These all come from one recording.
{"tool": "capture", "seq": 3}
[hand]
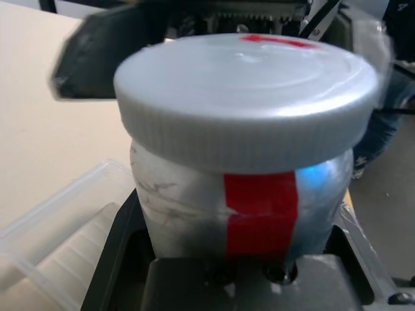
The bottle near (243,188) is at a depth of 0.056 metres.
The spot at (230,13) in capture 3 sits 0.126 metres from the camera.
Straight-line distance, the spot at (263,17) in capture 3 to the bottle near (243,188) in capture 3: 0.104 metres.
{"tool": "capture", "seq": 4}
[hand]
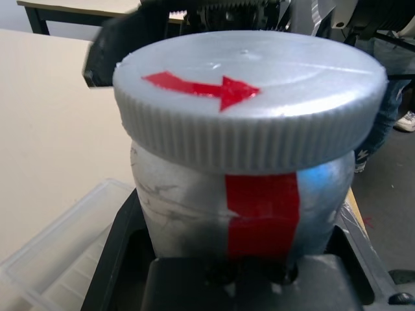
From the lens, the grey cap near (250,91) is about 0.056 metres away.
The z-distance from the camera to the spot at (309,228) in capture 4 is 0.065 metres.
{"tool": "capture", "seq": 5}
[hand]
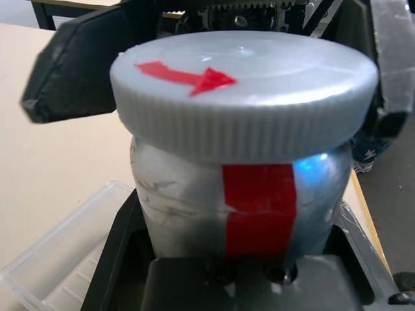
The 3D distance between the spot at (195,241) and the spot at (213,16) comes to 0.105 metres.
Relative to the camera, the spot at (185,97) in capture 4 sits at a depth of 0.055 metres.
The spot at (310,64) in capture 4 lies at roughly 0.066 metres from the camera.
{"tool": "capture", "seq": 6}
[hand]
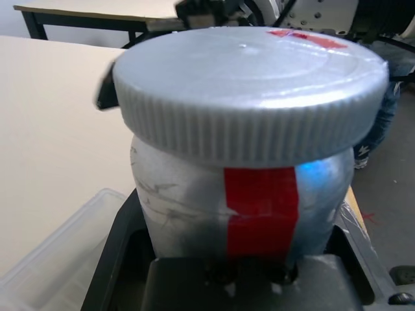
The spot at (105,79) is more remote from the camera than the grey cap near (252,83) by 0.118 metres.
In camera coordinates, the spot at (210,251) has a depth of 0.065 metres.
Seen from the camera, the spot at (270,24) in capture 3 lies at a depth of 0.125 metres.
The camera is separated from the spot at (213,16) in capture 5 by 0.121 metres.
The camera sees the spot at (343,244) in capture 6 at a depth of 0.076 metres.
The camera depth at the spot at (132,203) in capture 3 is 0.093 metres.
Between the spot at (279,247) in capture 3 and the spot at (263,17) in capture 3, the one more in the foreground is the spot at (279,247) in capture 3.
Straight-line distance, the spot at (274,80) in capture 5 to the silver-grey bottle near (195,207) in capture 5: 0.034 metres.
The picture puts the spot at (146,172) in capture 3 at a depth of 0.064 metres.
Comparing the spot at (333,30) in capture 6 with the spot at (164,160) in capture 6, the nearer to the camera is the spot at (164,160) in capture 6.
